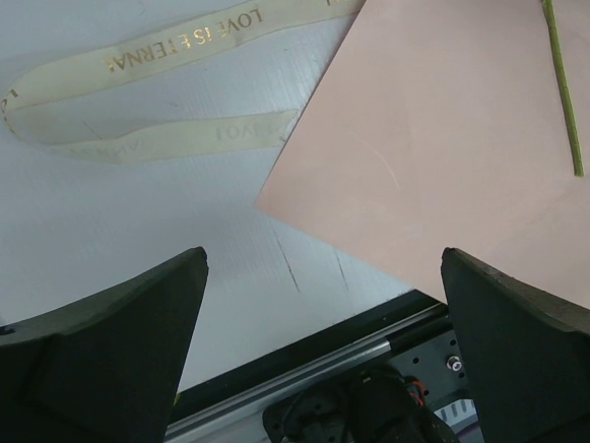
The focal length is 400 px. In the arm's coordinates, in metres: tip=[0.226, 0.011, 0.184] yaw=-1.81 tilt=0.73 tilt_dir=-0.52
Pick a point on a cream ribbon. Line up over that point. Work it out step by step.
Cream ribbon: pixel (127, 62)
Where the gripper would land: (272, 194)
Offset right in the image ≈ -0.096 m
Offset up in the image ≈ 0.093 m
Image right, in the arm's axes = (cos(yaw), sin(yaw)) = (cos(-1.81), sin(-1.81)) = (-0.237, -0.972)
Image up, in the arm's axes = (-sin(yaw), cos(yaw)) = (0.972, -0.237)
Move = offset right × image right + offset up × image up = -0.096 × (-0.237, -0.972) + 0.093 × (0.972, -0.237) = (0.113, 0.071) m
Target = tip + move = (0.226, 0.011) + (0.113, 0.071) = (0.339, 0.082) m
Length of the move = √(0.113² + 0.071²) = 0.133 m
Lined up before the move (within 0.02 m)? 0.133 ≥ 0.02, so no
